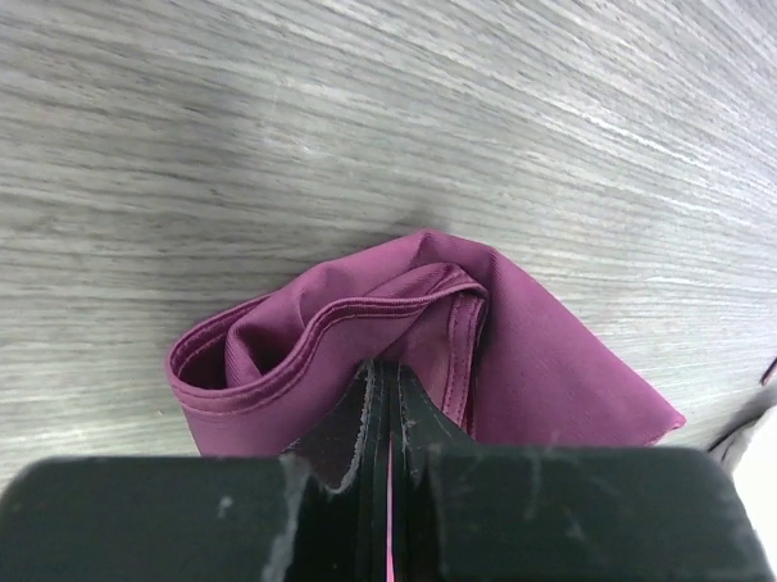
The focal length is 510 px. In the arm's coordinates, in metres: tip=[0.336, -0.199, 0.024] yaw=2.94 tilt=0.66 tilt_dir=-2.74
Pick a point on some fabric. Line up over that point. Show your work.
Fabric: at (430, 300)
Going straight down, the gripper lands at: (369, 354)
Gap right in the picture ≈ 0.008 m
Gap up in the picture ≈ 0.025 m
Picture right, in the arm's axes = (cos(yaw), sin(yaw)) = (cos(2.94), sin(2.94)) = (-0.980, 0.200)
Picture up, in the arm's axes = (-sin(yaw), cos(yaw)) = (-0.200, -0.980)
Move = gap right * picture right + gap up * picture up = 0.008 * (-0.980, 0.200) + 0.025 * (-0.200, -0.980) = (-0.013, -0.023) m
Target = tip + move = (0.336, -0.199) + (-0.013, -0.023) = (0.323, -0.222) m
Distance to move = sqrt((-0.013)^2 + (-0.023)^2) = 0.026 m
Already lined up (within 0.02 m)? 0.026 >= 0.02, so no
